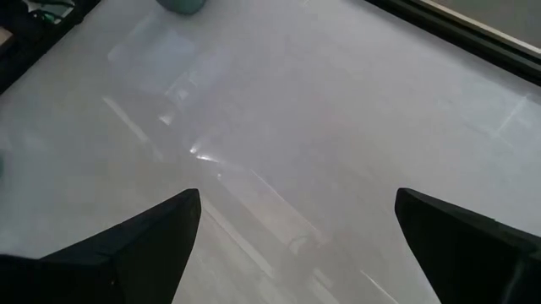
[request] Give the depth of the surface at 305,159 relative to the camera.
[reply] Somewhere near 13.0 in.
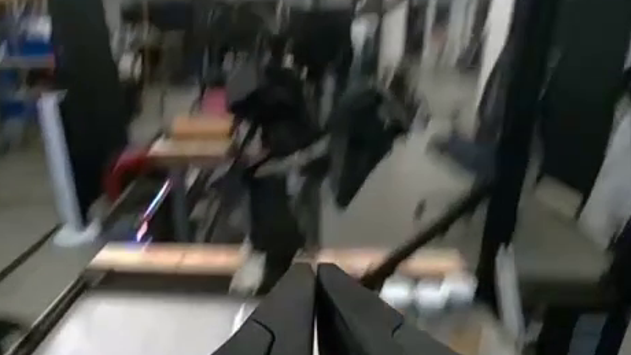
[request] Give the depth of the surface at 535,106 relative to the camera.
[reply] Somewhere near 25.6 in.
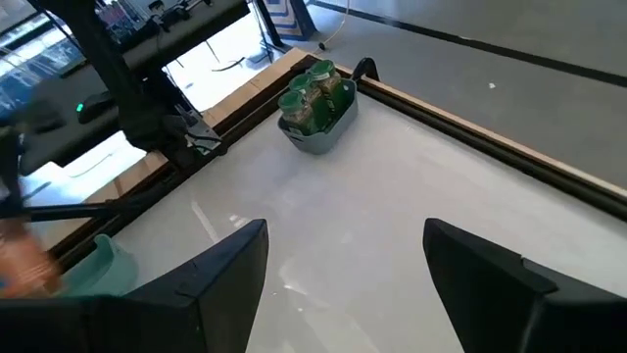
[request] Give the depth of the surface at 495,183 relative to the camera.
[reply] Somewhere near 17.7 in.
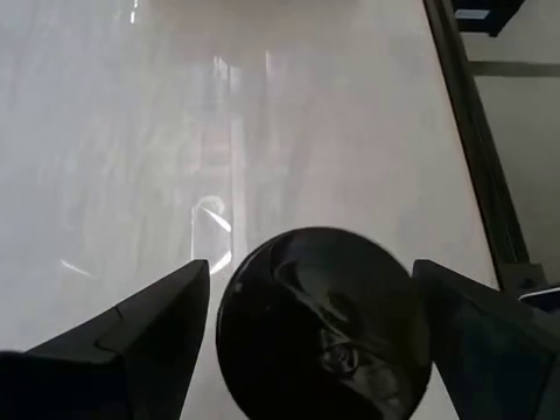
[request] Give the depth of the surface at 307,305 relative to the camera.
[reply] Somewhere near 3.7 in.
